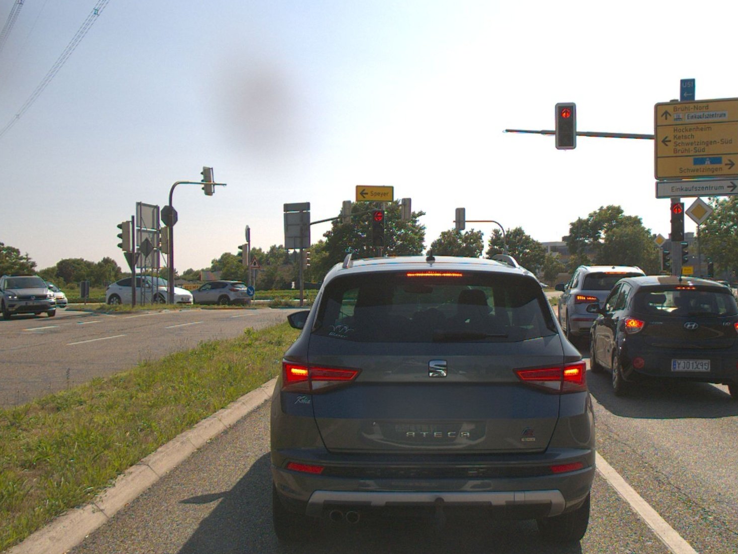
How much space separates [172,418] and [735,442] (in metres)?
5.20

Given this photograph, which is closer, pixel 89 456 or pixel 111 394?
pixel 89 456

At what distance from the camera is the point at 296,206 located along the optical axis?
52.7 metres

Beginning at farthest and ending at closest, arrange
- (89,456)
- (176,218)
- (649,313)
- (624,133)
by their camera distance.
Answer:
(176,218) → (624,133) → (649,313) → (89,456)

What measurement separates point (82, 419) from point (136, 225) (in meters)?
28.1

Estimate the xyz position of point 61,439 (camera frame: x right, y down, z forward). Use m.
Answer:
(-2.42, 1.21, 6.52)

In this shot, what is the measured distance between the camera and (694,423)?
815cm

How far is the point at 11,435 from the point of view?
6779mm

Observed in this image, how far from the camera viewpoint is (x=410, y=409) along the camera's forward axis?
13.1ft

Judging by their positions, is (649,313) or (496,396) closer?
(496,396)

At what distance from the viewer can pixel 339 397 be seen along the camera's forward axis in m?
4.03

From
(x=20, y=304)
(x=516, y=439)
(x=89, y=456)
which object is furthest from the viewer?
(x=20, y=304)

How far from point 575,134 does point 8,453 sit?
844 inches

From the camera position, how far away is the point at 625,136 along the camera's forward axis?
24698 mm

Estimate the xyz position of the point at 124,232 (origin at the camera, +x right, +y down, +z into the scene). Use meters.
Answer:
(-9.77, -1.71, 32.95)

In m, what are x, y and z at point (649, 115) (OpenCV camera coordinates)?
(8.54, -4.67, 24.28)

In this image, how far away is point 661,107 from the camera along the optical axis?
24.3m

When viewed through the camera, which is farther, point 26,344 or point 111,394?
point 26,344

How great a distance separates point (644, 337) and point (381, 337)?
6.74m

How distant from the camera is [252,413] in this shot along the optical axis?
8.90m

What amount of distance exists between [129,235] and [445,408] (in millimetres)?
30730

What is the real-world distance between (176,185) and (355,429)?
35.0 m

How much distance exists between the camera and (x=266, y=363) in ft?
39.3
